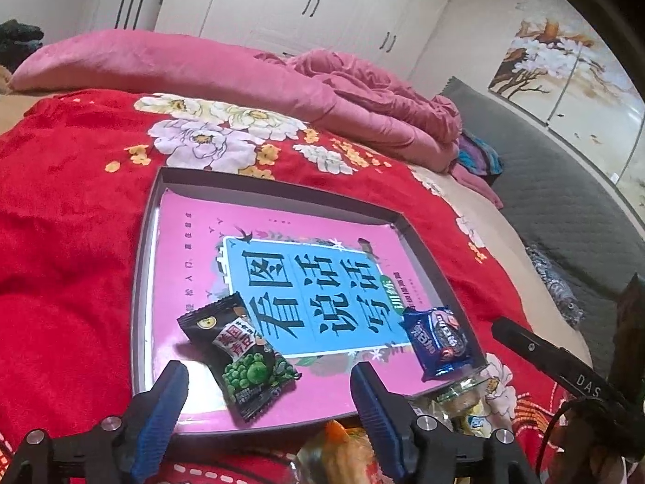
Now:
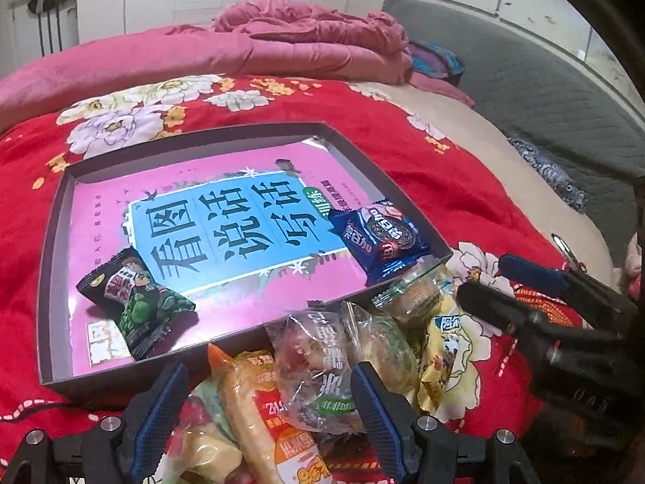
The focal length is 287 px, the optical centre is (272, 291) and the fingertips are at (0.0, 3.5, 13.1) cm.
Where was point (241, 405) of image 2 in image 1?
[356, 477]
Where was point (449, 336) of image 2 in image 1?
[476, 432]
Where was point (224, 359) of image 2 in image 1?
[347, 437]
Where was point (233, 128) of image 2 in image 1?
[327, 193]
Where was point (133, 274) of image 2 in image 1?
[252, 331]
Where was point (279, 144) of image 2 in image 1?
[361, 222]
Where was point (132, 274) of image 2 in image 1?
[252, 330]
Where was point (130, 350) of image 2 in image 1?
[238, 408]
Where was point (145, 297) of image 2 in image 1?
[263, 358]
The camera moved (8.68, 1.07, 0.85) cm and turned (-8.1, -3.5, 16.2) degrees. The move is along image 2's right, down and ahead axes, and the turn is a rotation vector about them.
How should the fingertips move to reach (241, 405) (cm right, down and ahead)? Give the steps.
Match in image 1: (356, 477)
Lens distortion: too large to triangulate
Estimated depth ≈ 11.8 cm
Right of the camera ≈ -1.4 cm
Down from the camera ≈ 5.0 cm
Offset = (right, down, depth) - fingertips = (-1.4, 5.0, 11.8) - (0.0, 3.5, 13.1) = (-1.4, 1.5, -1.3) cm
Between the fingers? maybe
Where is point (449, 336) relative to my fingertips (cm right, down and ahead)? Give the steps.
Match in image 1: (476, 432)
Lens distortion: too large to triangulate
Estimated depth ≈ 16.9 cm
Right of the camera ≈ 12.2 cm
Down from the camera ≈ 3.1 cm
Offset = (right, down, depth) - fingertips = (12.2, 3.1, 16.9) - (0.0, 3.5, 13.1) = (12.2, -0.4, 3.8) cm
Between the fingers? no
